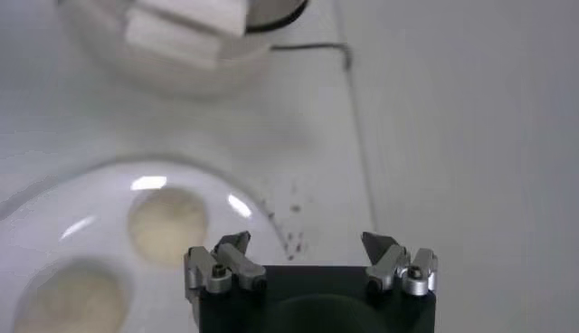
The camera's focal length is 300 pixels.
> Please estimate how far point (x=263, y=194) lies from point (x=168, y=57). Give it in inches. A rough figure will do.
9 inches
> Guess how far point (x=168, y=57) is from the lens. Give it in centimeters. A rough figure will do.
38 centimeters
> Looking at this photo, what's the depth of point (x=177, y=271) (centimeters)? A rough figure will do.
33 centimeters
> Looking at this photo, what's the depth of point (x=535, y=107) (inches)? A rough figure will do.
13 inches
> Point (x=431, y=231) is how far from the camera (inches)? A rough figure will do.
18 inches
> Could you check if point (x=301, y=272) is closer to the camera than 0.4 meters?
yes
